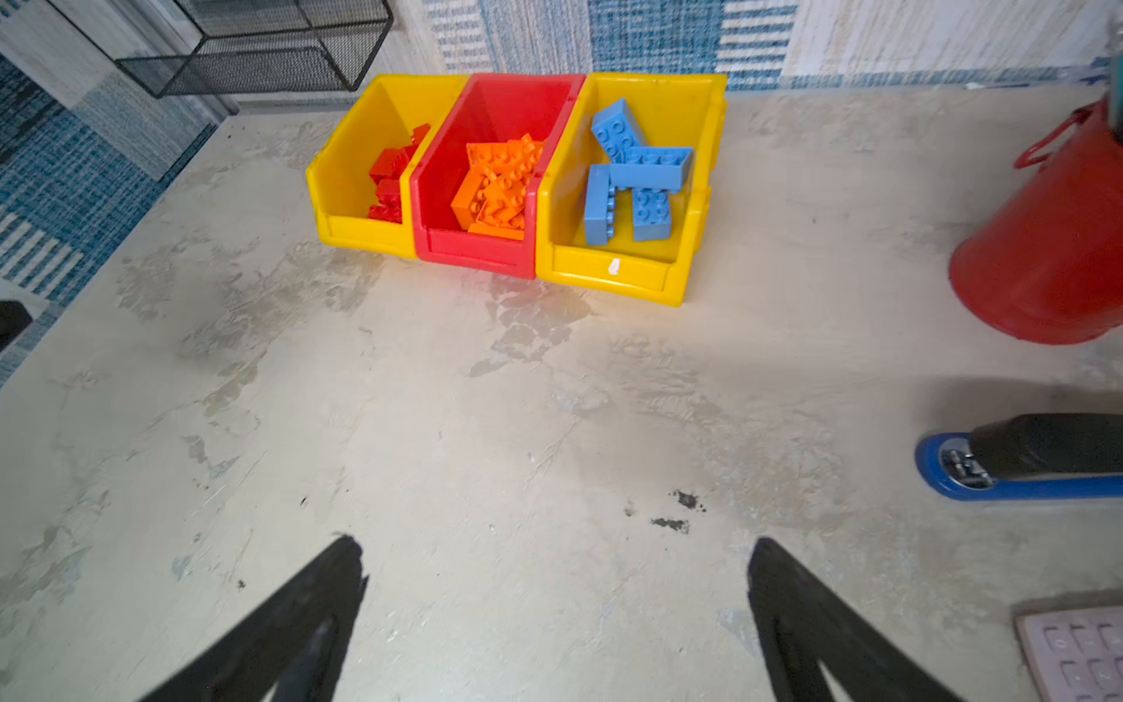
Input: How much length does the yellow bin at (x=676, y=106) have? I need it in cm. Tell me briefly.
Output: 18.2 cm end to end.
Input: What's the depth of the yellow bin at (x=676, y=106) in this frame? I need it in cm. Tell me briefly.
Output: It's 34.3 cm away.
Input: How wide must the gripper open to fit around the yellow bin at (x=676, y=106)? I need it in cm. Tell me briefly.
Output: I'd say 12.3 cm.
